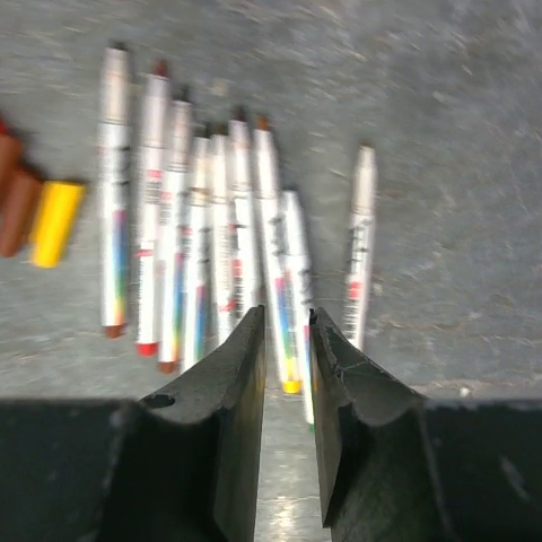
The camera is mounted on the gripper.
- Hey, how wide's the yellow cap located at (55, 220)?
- ~0.6 inches
